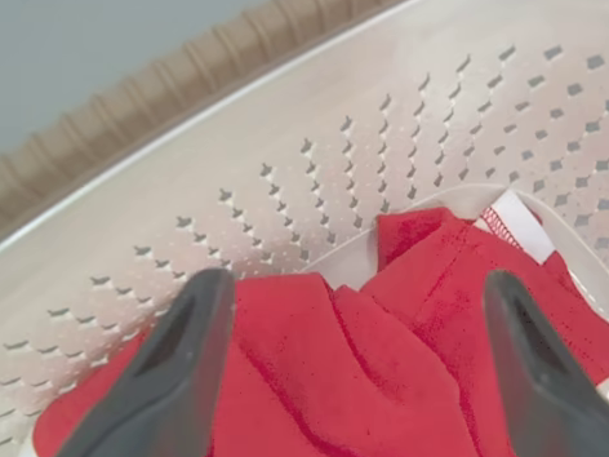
Next: the spot at <532, 8> or the spot at <419, 177>, which is closer to the camera?
(1) the spot at <532, 8> (2) the spot at <419, 177>
-> (1) the spot at <532, 8>
Camera distance of the spot at <58, 189>?
(1) 152 millimeters (2) 302 millimeters (3) 215 millimeters (4) 426 millimeters
-> (1) 152 millimeters
Next: depth of the spot at <400, 96> minus depth of the spot at <7, 274>.
(1) 17 millimeters (2) 8 millimeters (3) 36 millimeters
-> (3) 36 millimeters
